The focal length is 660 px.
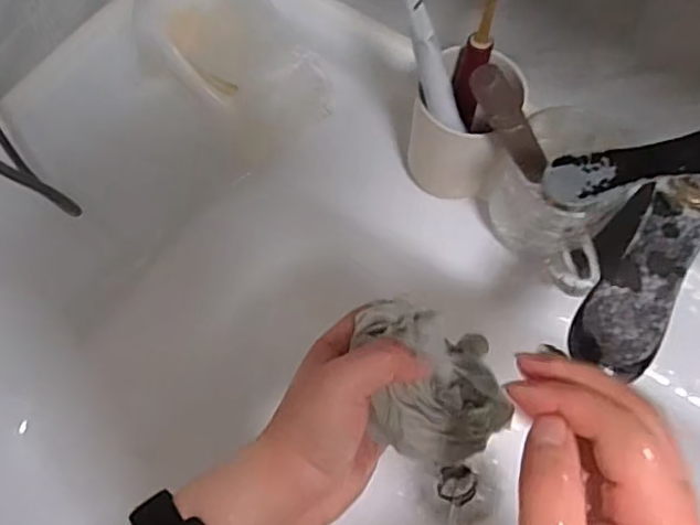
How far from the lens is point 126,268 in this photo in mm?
495

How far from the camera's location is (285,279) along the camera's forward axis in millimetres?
566

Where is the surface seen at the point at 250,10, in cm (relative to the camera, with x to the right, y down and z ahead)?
(-7.2, -18.2, 47.3)

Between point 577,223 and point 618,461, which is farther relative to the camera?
point 577,223

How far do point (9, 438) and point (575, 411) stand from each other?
1.229 ft

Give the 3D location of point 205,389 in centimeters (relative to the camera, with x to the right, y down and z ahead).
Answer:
(-11.8, 10.5, 53.9)

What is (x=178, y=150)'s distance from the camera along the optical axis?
0.511m

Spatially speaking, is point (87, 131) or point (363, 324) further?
point (87, 131)

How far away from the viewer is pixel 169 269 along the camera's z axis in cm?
51.8

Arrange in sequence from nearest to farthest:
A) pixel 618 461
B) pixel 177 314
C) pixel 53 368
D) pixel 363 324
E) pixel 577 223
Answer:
1. pixel 618 461
2. pixel 363 324
3. pixel 577 223
4. pixel 53 368
5. pixel 177 314

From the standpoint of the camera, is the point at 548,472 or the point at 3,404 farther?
the point at 3,404

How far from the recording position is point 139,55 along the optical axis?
1.685ft

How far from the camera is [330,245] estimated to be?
57.4cm

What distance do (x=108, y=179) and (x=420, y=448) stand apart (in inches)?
12.56

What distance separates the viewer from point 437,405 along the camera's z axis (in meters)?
0.341

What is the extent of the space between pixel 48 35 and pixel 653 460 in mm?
510

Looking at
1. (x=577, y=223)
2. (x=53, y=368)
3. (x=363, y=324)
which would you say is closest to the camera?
(x=363, y=324)

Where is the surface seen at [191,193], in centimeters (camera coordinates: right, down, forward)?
(-12.5, -5.5, 51.8)

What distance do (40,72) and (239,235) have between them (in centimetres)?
20.3

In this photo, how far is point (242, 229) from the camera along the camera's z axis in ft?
1.793

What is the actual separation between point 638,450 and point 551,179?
0.130m

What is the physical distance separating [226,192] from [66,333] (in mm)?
161

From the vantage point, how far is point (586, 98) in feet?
1.496
